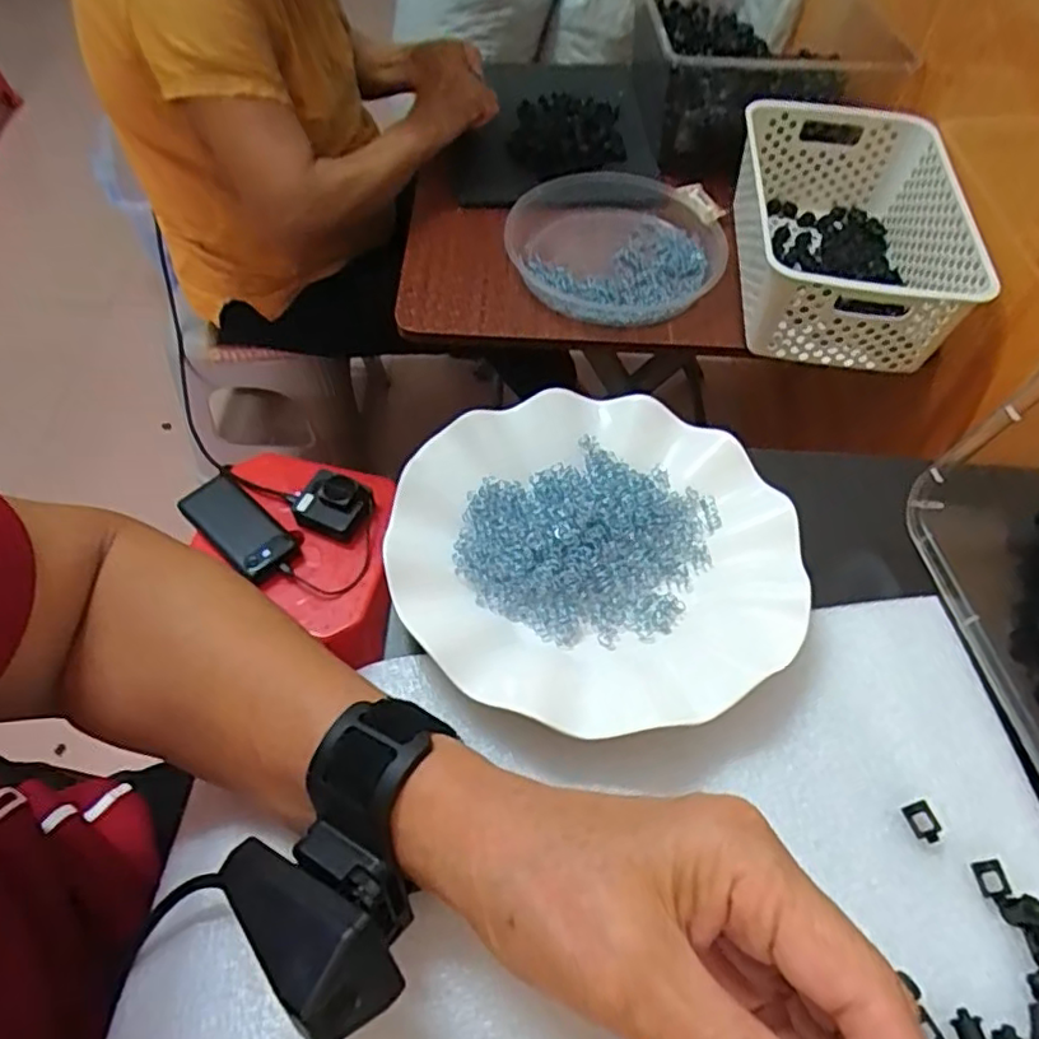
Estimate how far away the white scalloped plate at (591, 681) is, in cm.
33.4
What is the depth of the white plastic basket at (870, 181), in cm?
77.3
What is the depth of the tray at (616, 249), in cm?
79.5
